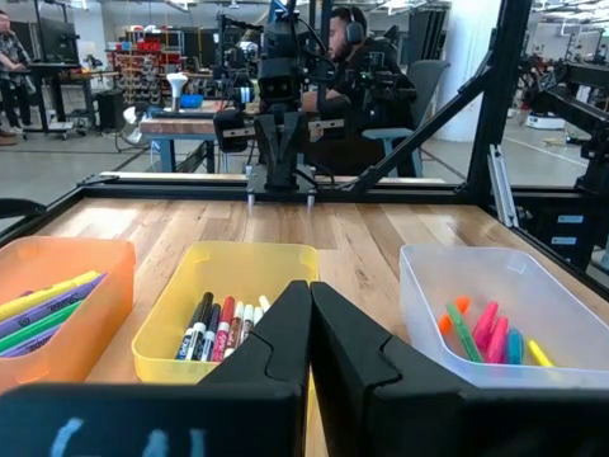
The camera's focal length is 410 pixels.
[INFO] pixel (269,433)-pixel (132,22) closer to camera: Pixel (269,433).
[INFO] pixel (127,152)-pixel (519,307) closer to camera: Pixel (519,307).
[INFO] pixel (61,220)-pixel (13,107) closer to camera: Pixel (61,220).
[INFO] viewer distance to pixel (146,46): 3.65 m.
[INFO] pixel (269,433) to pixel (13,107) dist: 4.91 m.
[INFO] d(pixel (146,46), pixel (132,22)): 0.52 m.
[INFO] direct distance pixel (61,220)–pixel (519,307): 0.65 m.
